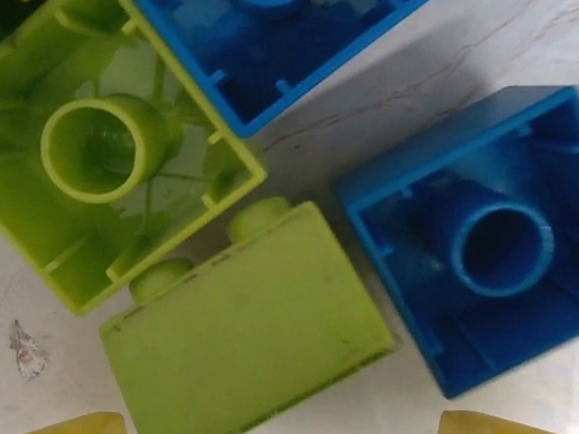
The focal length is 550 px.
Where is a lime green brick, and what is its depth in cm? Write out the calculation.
Position in the image: (244, 330)
Edge pixels: (119, 388), (350, 262)
Apparent size = √((350 - 119)² + (388 - 262)²) = 263 px
True size ≈ 3.3 cm
Distance = focal length · true size / apparent size = 550 · 3.3 / 263 = 6.9 cm
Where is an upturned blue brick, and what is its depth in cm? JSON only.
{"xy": [493, 240], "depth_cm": 8.2}
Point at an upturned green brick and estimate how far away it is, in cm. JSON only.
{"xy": [85, 150], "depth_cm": 7.8}
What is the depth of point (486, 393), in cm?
10.2
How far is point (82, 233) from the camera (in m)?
0.082
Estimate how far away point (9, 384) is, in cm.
10.0
